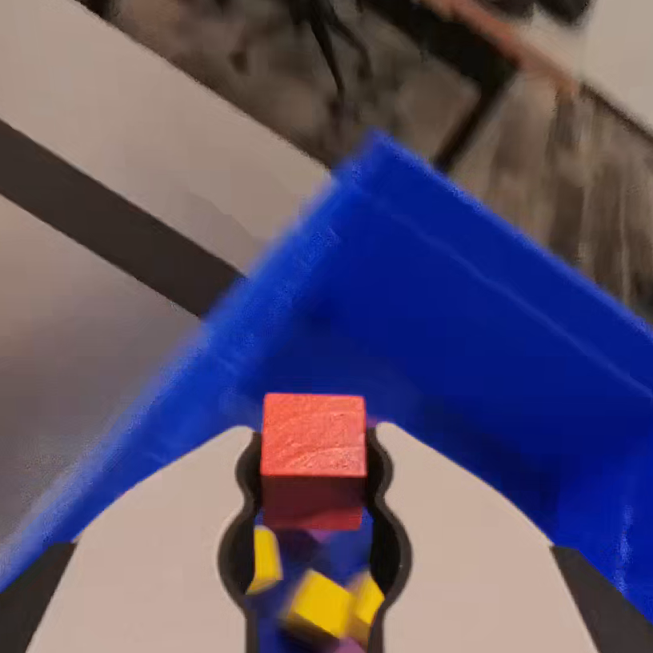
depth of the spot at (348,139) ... 2671mm
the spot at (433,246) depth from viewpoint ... 331mm
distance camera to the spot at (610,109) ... 4406mm
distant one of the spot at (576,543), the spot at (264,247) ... The spot at (264,247)
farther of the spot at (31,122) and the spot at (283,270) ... The spot at (31,122)
